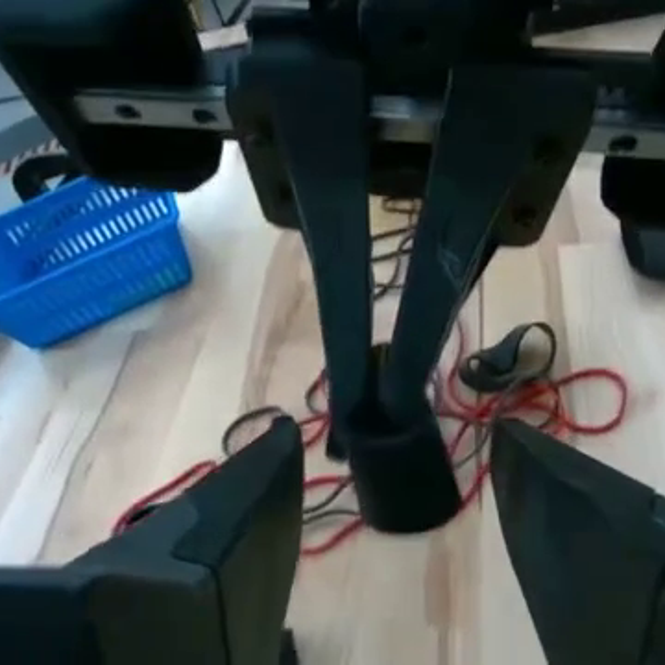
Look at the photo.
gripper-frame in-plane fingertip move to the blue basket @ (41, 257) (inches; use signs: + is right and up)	(-9.9, -1.8)
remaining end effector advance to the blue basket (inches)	14.5
